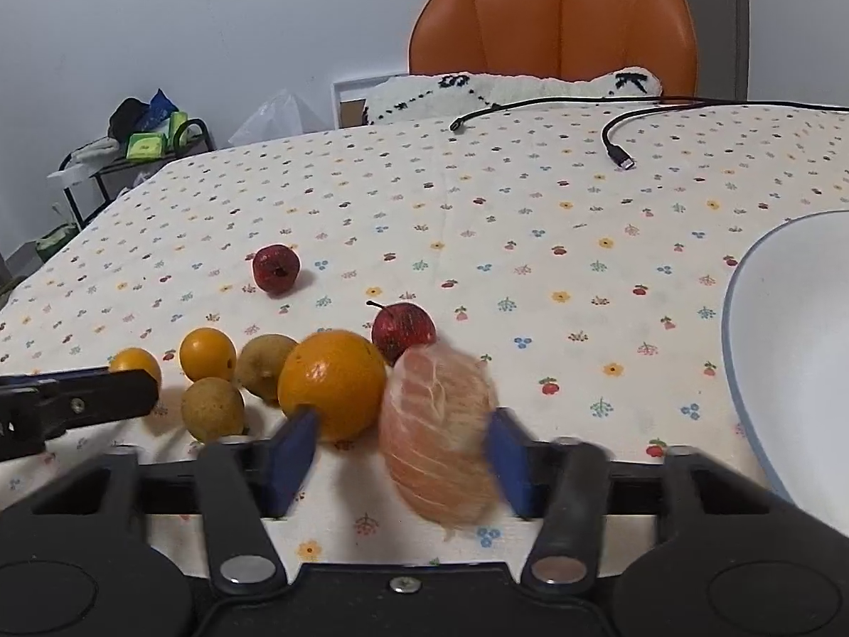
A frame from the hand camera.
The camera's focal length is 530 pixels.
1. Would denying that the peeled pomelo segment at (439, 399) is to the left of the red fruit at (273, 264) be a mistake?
No
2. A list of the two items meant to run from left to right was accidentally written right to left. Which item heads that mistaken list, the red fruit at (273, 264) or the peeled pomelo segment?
The peeled pomelo segment
